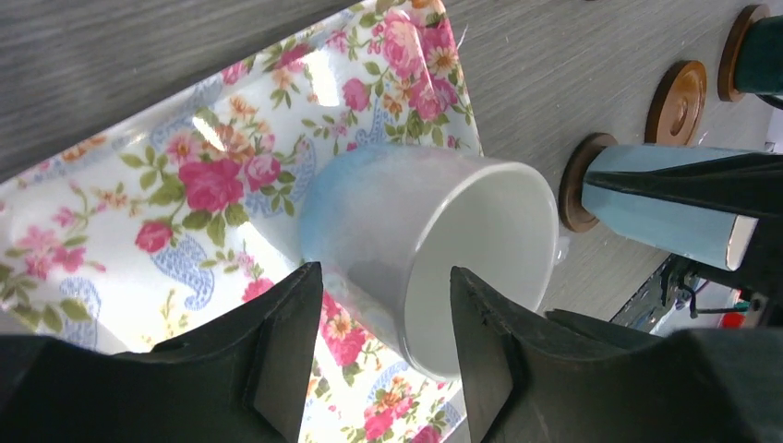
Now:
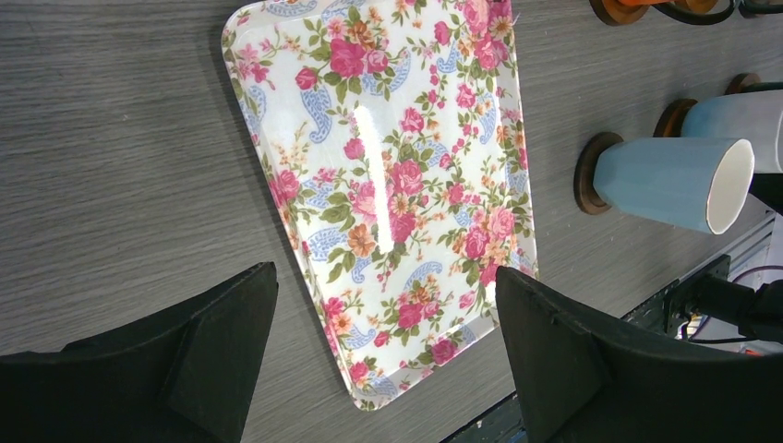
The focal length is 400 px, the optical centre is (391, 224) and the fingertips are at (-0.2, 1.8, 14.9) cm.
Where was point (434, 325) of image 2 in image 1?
[410, 419]
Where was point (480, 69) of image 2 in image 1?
[421, 123]
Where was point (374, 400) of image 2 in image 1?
out of view
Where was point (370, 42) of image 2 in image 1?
[245, 149]
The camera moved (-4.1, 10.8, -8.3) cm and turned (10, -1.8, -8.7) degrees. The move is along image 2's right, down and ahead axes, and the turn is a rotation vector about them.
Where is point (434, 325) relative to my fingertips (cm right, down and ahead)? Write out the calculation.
In image 1: (410, 419)
Lens distortion: small
Corrected for the turn = (410, 419) rotated by (-10, 1.8, 8.7) degrees = (387, 516)
Shift in y = 516 − 325 = 191 px
Pixels from centre = 516 − 224 = 292 px
Depth = (focal length × move down − pixels from centre × move ahead) / shift = (400 × 10.8 − 292 × (-8.3)) / 191 = (4320 − (-2423.6)) / 191 = 6743.6 / 191 = 35.3 cm
Right of the camera = (x − centre x) × depth / focal length = (434 − 391) × 35.3 / 400 = 3.8 cm
Down from the camera = (y − centre y) × depth / focal length = (325 − 224) × 35.3 / 400 = 8.9 cm
From the fingertips = (right, down, depth) − fingertips = (3.8, 8.9, 35.3) − (-0.2, 1.8, 14.9) = (4.0, 7.1, 20.4) cm
Between the fingers? no
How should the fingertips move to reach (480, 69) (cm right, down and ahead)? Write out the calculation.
In image 1: (421, 123)
Lens distortion: small
Corrected for the turn = (421, 123) rotated by (-10, 1.8, 8.7) degrees = (442, 201)
Shift in y = 201 − 69 = 132 px
Pixels from centre = 201 − 224 = -23 px
Depth = (focal length × move down − pixels from centre × move ahead) / shift = (400 × 10.8 − (-23) × (-8.3)) / 132 = (4320 − 190.9) / 132 = 4129.1 / 132 = 31.3 cm
Right of the camera = (x − centre x) × depth / focal length = (480 − 391) × 31.3 / 400 = 7.0 cm
Down from the camera = (y − centre y) × depth / focal length = (69 − 224) × 31.3 / 400 = -12.1 cm
From the fingertips = (right, down, depth) − fingertips = (7.0, -12.1, 31.3) − (-0.2, 1.8, 14.9) = (7.2, -13.9, 16.4) cm
Between the fingers? no
